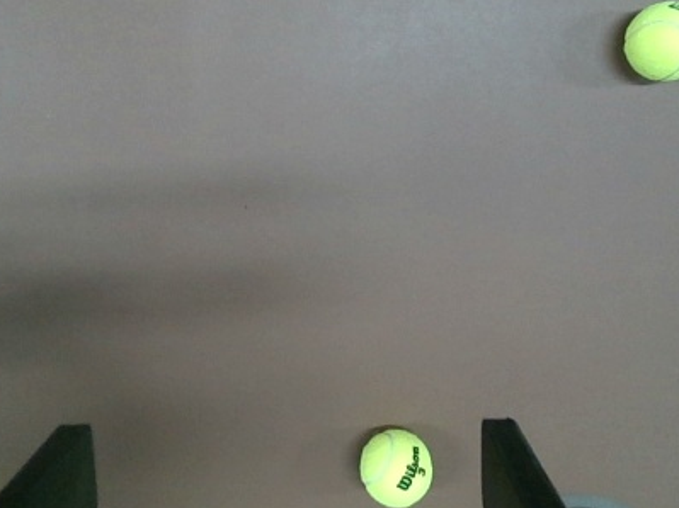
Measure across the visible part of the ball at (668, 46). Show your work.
Real span ≈ 6.6 cm
Endpoints: (668, 0), (668, 80)
Span in pixels = 80 - 0 = 80 px
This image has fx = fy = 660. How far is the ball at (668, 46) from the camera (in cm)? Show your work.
Depth = focal length · real span / span in pixels = 660 · 6.6 / 80 = 54.5 cm
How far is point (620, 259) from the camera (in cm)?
62.4
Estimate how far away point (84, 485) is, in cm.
14.3
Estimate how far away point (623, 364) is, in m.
0.64
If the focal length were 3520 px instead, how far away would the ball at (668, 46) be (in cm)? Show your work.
Depth = focal length · real span / span in pixels = 3520 · 6.6 / 80 = 290.4 cm
